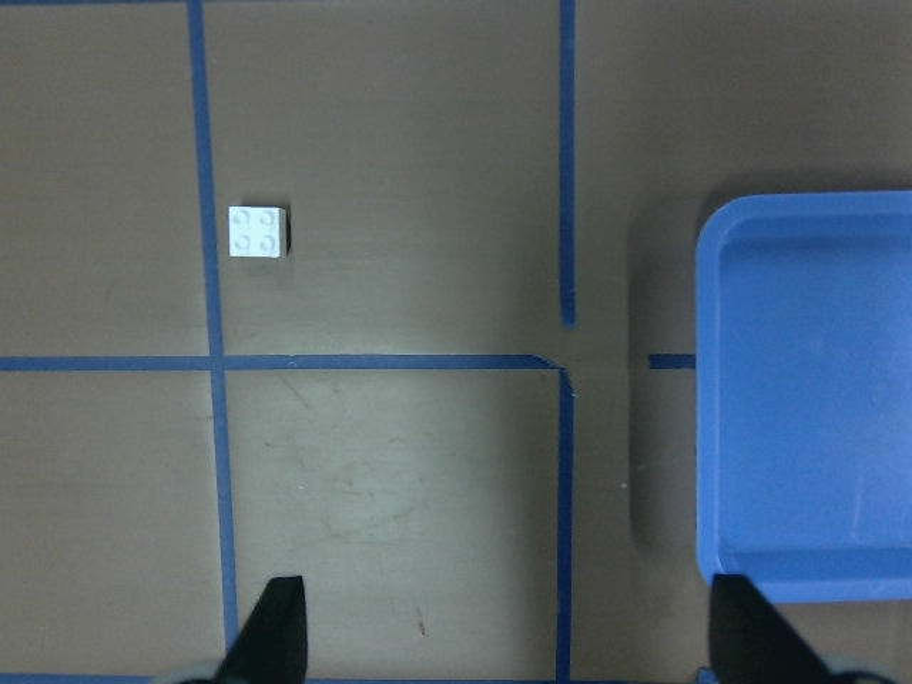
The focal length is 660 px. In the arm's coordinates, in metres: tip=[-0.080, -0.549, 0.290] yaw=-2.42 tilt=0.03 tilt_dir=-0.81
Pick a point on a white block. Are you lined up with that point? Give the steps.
White block: at (258, 228)
Where the gripper would land: (481, 389)
Gap right in the picture ≈ -0.145 m
Gap up in the picture ≈ 0.113 m
Picture right, in the arm's axes = (cos(yaw), sin(yaw)) = (cos(-2.42), sin(-2.42)) = (-0.751, -0.661)
Picture up, in the arm's axes = (-sin(yaw), cos(yaw)) = (0.661, -0.751)
Move = gap right · picture right + gap up · picture up = -0.145 · (-0.751, -0.661) + 0.113 · (0.661, -0.751) = (0.184, 0.011) m
Target = tip + move = (-0.080, -0.549) + (0.184, 0.011) = (0.104, -0.538) m
Distance to move = √(0.184² + 0.011²) = 0.184 m
Lined up (within 0.02 m)? 0.184 ≥ 0.02, so no
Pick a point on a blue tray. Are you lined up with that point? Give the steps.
Blue tray: at (802, 274)
Where the gripper would land: (481, 389)
Gap right in the picture ≈ 0.218 m
Gap up in the picture ≈ 0.076 m
Picture right, in the arm's axes = (cos(yaw), sin(yaw)) = (cos(-2.42), sin(-2.42)) = (-0.751, -0.661)
Picture up, in the arm's axes = (-sin(yaw), cos(yaw)) = (0.661, -0.751)
Move = gap right · picture right + gap up · picture up = 0.218 · (-0.751, -0.661) + 0.076 · (0.661, -0.751) = (-0.113, -0.201) m
Target = tip + move = (-0.080, -0.549) + (-0.113, -0.201) = (-0.193, -0.750) m
Distance to move = √((-0.113)² + (-0.201)²) = 0.231 m
Lined up (within 0.02 m)? 0.231 ≥ 0.02, so no
